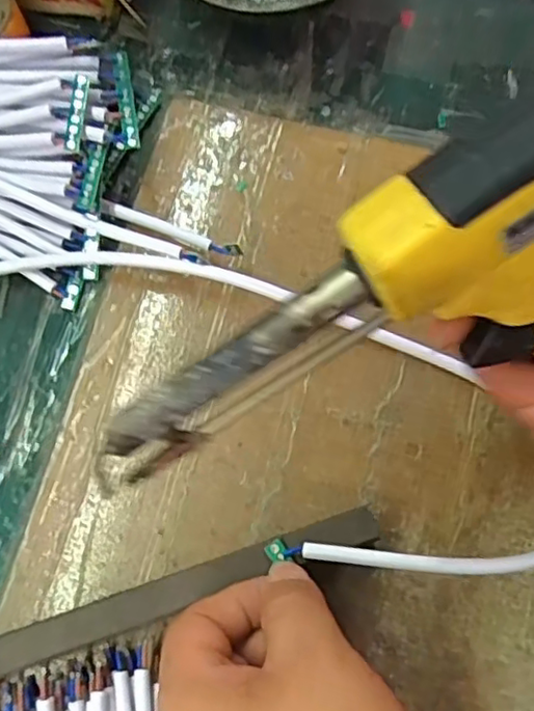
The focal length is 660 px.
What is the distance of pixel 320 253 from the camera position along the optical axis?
340 mm

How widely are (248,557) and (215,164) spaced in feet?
0.68

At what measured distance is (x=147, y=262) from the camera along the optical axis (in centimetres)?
32.8

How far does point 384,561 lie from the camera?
0.25 metres

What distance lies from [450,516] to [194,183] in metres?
0.21

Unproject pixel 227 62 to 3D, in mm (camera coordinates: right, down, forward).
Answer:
(-21, -156, 387)

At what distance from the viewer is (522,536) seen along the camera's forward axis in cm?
28.5

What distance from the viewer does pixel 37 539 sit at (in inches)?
11.67

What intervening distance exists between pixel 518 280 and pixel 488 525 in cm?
14.7

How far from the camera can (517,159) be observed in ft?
0.53

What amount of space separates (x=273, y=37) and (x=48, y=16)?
0.422ft

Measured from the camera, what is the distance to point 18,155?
1.112 feet

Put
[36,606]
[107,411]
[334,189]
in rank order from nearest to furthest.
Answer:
1. [36,606]
2. [107,411]
3. [334,189]

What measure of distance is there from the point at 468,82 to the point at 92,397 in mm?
259

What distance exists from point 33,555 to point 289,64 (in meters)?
0.29

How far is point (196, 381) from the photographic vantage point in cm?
18.5

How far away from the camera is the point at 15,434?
31.9cm

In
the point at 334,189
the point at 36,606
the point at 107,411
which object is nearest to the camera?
the point at 36,606

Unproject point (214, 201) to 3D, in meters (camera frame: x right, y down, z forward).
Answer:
(-0.026, -0.076, 0.354)

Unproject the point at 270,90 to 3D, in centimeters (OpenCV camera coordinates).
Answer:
(0.3, -14.0, 38.1)

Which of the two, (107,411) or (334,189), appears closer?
(107,411)
